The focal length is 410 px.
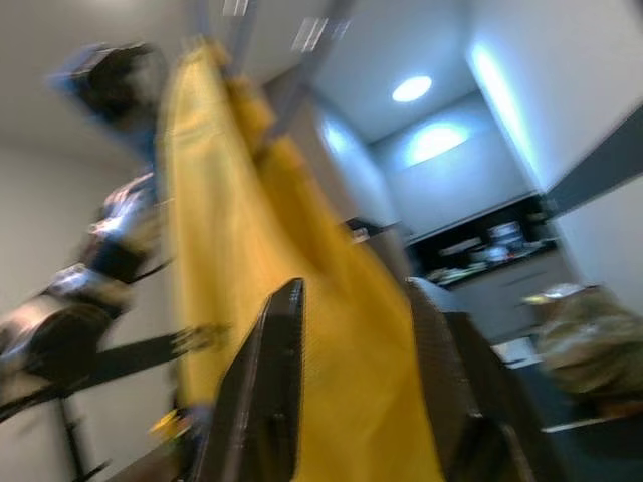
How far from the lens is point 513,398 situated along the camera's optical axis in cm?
7.0

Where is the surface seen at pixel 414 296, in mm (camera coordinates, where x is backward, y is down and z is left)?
(-105, 15, -24)

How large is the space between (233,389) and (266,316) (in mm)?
18

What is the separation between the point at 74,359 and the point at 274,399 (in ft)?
1.191

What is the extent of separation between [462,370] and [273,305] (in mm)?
41

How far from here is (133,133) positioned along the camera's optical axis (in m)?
0.358

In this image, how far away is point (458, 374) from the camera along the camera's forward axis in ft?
0.243

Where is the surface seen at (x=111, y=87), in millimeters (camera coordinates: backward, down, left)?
(-331, -122, 169)

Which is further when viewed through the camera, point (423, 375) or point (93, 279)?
point (93, 279)

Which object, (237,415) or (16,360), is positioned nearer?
(237,415)

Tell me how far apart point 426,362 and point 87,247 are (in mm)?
382

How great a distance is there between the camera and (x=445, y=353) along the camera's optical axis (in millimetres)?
80

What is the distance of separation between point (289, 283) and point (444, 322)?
3.8 cm

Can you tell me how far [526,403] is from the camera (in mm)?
71

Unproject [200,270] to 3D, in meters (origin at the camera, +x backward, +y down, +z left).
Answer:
(-0.194, 0.016, 0.057)

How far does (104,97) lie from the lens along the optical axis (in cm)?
33.2

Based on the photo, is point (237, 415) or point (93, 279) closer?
point (237, 415)

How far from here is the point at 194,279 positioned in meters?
0.192

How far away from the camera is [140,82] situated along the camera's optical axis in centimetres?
34.5

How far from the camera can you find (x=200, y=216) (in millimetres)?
200
